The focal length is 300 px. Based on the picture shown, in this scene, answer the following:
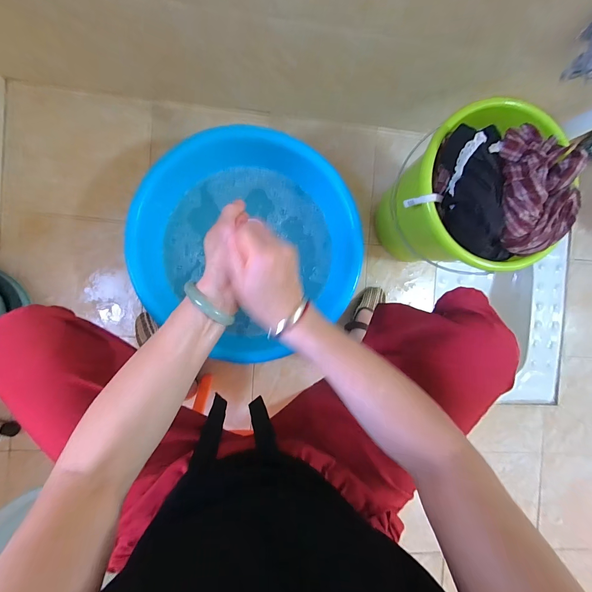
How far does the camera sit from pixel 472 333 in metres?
0.412

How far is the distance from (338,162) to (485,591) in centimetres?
86.1

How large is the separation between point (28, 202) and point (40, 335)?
1.823ft

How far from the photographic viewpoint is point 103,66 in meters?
0.678

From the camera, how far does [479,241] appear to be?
563mm

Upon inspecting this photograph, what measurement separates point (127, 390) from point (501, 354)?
0.434 metres

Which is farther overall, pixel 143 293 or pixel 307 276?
pixel 307 276

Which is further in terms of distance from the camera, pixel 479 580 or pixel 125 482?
pixel 125 482

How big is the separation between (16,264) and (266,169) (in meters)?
0.654

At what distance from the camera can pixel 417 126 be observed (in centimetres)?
77.9

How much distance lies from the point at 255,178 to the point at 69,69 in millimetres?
489

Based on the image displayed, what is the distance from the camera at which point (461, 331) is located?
1.396 feet

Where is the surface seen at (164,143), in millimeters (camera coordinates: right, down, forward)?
(-344, -397, 772)

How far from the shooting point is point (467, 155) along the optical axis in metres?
0.531

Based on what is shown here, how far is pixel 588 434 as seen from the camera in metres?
0.982

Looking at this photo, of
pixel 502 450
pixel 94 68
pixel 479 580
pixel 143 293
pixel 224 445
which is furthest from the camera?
pixel 502 450

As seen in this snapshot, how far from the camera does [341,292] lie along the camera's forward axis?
0.693 m

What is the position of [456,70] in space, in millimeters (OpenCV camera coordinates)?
(322, -456, 634)

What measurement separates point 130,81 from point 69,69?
0.130m

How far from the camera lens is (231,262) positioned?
0.304 meters

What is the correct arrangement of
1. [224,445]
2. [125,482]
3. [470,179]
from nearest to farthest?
[125,482], [224,445], [470,179]

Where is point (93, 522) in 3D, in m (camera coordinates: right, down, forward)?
(-0.155, 0.171, 0.220)

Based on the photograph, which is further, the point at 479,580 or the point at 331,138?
the point at 331,138
